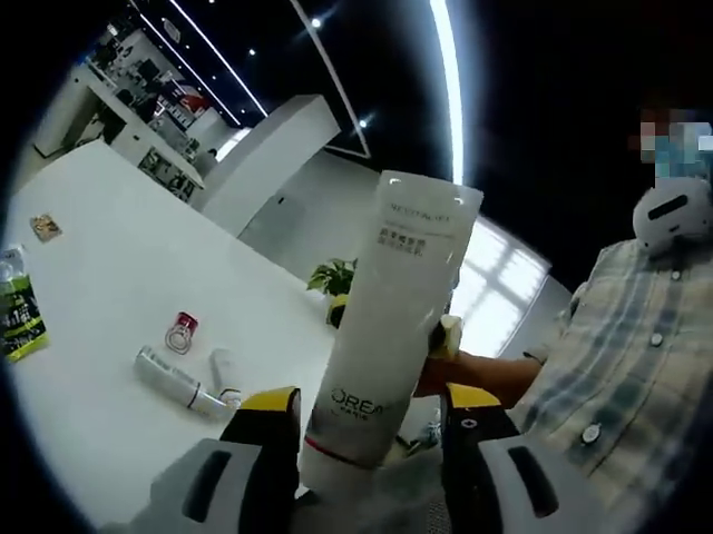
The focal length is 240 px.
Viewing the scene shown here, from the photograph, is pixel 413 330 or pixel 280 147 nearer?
pixel 413 330

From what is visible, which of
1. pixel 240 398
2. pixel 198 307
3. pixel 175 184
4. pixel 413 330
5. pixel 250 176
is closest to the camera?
pixel 413 330

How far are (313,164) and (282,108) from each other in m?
1.283

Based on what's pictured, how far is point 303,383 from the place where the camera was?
18.22 inches

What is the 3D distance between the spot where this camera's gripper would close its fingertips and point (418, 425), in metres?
2.373

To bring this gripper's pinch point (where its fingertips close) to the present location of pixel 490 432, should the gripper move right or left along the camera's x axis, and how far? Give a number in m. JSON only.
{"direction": "right", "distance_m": 0.047}

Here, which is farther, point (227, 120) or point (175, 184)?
point (227, 120)

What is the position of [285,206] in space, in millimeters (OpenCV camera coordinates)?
(-1281, -1175, 3410)

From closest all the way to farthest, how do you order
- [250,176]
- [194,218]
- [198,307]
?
[198,307] → [194,218] → [250,176]

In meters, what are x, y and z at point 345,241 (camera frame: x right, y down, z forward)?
(-0.277, -0.507, 3.011)

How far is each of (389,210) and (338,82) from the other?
2.751m

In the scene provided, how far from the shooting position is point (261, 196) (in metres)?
2.647

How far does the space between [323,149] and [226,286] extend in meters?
3.919

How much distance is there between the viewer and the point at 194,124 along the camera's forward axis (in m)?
3.501

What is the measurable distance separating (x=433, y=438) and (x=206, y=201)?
3.109 metres

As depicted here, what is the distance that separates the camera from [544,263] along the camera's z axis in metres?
2.382

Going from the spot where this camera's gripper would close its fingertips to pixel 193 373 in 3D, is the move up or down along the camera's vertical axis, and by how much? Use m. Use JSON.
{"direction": "down", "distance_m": 0.074}

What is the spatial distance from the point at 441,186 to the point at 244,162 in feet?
9.377

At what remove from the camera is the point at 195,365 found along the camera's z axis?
0.826 feet

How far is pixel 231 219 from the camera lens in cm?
253.0

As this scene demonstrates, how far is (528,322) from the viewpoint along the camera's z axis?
224.4 centimetres

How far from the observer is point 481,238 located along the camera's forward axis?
2.657 meters

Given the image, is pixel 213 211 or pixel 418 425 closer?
pixel 418 425

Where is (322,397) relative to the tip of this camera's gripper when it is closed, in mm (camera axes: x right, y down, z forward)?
(-18, 2, -29)

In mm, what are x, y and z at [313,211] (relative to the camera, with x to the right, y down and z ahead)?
(-782, -1008, 3263)

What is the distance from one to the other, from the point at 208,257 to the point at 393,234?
0.723 metres

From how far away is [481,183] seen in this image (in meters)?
2.318
